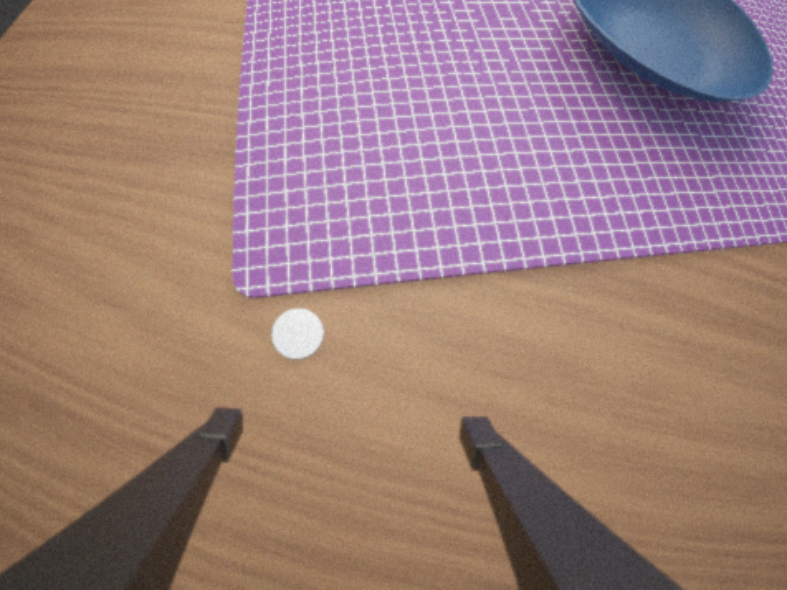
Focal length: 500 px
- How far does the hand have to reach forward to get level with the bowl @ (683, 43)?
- About 18.4 centimetres
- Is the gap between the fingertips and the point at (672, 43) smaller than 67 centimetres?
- Yes
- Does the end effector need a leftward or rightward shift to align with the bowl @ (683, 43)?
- Right
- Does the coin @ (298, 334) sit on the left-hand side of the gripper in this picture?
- Yes
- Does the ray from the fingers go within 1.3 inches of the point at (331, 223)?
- No
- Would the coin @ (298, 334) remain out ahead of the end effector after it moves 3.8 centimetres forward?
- Yes
